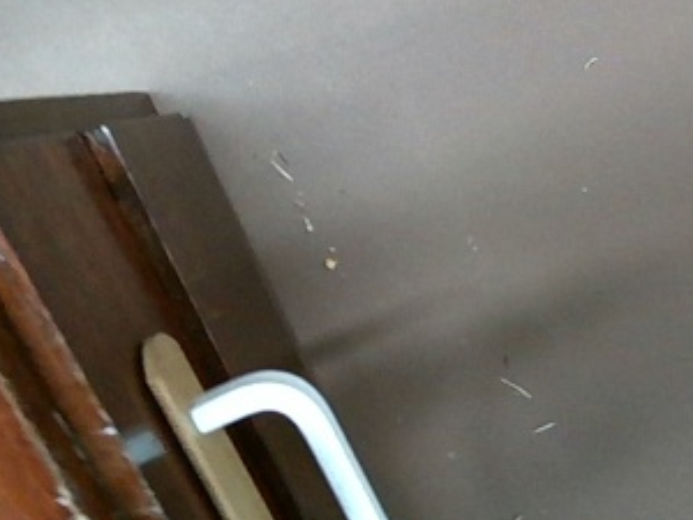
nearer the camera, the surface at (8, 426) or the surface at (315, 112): The surface at (8, 426).
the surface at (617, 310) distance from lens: 39.6 centimeters.
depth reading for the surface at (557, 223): 38.9 centimeters.
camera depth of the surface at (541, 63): 37.5 centimeters.
